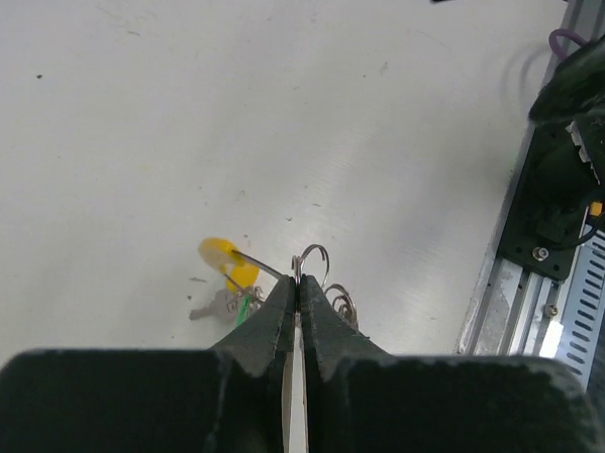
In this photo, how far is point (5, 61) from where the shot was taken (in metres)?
0.38

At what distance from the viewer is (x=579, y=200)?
0.37 m

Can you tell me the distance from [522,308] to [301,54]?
33.6 cm

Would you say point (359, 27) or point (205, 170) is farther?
point (359, 27)

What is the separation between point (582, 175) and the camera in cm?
34.2

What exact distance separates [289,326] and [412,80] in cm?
39.5

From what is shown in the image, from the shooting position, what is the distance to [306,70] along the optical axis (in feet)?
1.36

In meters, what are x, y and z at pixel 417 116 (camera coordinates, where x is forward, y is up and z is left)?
(0.414, 0.114, -0.120)

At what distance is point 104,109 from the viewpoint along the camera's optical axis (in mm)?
379

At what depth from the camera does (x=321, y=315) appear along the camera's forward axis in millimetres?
101

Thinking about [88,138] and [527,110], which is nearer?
[88,138]

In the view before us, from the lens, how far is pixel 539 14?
472mm

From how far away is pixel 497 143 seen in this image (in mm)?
416

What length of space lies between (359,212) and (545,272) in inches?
7.42

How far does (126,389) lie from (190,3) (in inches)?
18.75

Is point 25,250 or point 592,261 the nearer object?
point 25,250

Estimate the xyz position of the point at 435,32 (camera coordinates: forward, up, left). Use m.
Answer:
(0.447, 0.218, -0.150)
